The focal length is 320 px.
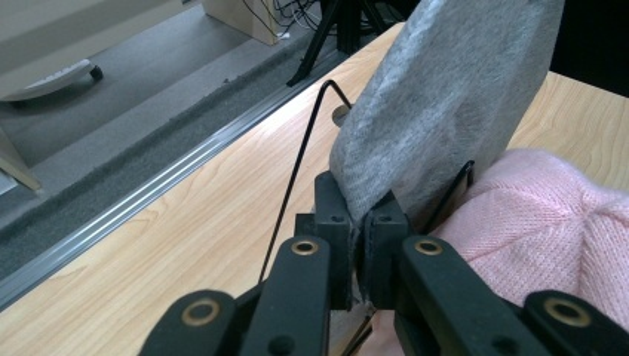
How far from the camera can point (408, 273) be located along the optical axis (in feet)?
0.224

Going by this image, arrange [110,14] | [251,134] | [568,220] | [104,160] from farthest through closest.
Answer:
[104,160] > [110,14] > [251,134] > [568,220]

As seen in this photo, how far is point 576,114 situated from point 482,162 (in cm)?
34.0

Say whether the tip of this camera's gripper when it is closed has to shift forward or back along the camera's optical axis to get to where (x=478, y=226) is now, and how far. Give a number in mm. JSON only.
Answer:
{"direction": "forward", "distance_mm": 23}

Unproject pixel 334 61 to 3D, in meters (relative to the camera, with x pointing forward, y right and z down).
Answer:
(1.477, 0.089, -0.536)

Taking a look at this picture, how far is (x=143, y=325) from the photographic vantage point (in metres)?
0.282

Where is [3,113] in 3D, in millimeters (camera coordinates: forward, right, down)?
(1381, -1343, -279)

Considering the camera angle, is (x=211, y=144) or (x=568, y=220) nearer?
(x=568, y=220)

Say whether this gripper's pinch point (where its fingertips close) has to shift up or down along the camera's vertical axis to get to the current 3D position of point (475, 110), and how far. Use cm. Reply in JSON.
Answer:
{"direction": "up", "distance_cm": 3.3}

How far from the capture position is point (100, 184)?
44.27 inches

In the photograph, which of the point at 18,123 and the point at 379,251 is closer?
the point at 379,251

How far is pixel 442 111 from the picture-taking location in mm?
98

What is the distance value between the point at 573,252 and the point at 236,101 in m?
1.340

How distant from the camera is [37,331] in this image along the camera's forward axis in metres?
0.285

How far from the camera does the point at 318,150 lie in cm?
39.0

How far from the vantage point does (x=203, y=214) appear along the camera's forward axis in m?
0.346

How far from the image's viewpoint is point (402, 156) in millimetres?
93

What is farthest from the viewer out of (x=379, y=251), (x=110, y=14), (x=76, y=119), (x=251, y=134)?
(x=76, y=119)

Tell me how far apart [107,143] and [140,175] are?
0.814 ft

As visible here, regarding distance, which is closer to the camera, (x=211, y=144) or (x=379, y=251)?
(x=379, y=251)

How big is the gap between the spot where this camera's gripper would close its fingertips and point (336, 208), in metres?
0.026

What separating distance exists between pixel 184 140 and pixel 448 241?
1.226 m

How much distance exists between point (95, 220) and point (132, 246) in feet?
2.878

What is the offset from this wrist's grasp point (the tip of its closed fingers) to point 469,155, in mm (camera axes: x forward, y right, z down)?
(38, 63, -18)

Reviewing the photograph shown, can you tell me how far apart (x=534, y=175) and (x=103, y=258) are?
1.209 feet

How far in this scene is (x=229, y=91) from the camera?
1.382 m

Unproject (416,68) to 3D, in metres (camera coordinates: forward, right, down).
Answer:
(0.084, 0.027, -0.029)
